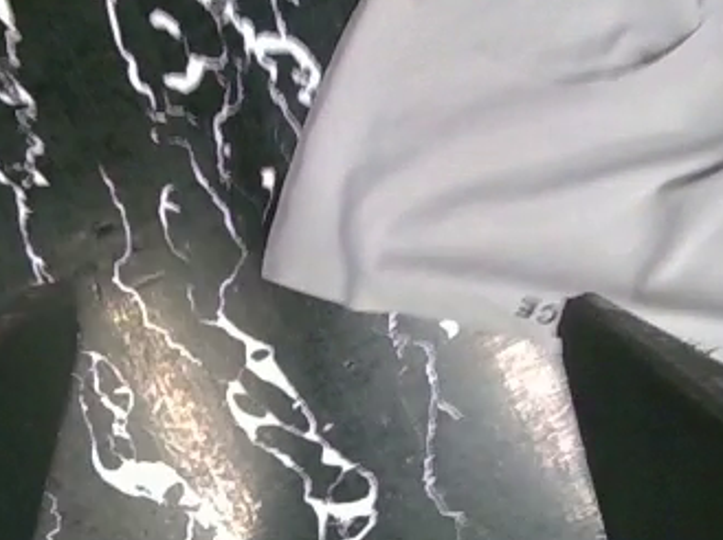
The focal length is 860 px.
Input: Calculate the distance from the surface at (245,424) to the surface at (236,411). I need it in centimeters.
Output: About 0.6 cm.
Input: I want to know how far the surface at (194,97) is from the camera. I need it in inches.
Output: About 12.2 in.
